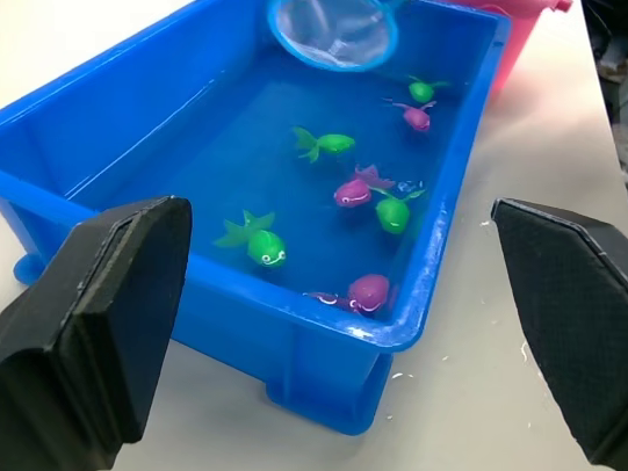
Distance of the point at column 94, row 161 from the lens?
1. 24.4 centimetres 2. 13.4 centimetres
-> 1
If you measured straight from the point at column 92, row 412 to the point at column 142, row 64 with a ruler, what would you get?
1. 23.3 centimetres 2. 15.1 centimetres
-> 1
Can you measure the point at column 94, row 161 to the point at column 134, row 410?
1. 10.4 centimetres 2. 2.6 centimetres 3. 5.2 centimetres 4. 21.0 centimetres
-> 4
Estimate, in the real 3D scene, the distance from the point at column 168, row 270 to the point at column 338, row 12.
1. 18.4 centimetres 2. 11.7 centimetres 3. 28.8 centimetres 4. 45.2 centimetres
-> 3
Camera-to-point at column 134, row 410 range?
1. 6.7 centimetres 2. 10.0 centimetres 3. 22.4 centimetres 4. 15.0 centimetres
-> 1
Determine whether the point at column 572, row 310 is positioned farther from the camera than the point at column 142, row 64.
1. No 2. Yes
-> 1
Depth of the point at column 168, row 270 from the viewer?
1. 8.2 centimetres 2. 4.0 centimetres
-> 1
